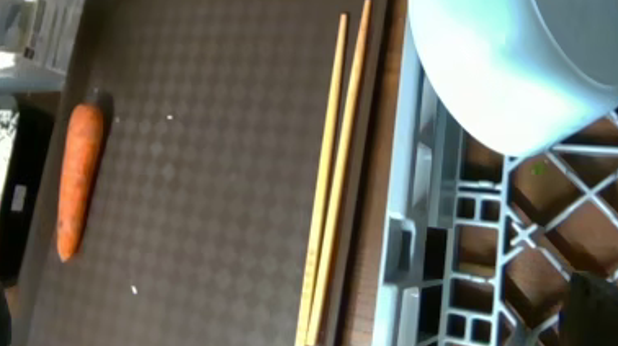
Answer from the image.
How far is the spot at 394,266 from me, looking through this camera in cm? Tell me briefly.

Estimated at 25.5 cm.

Which one is more distant from the lens: the spot at 566,332 or the spot at 0,150? Tell me briefly.

Farther: the spot at 0,150

Estimate the camera's range to the spot at 440,279. Use cm. Tell me briefly.

I'd say 31.0 cm.

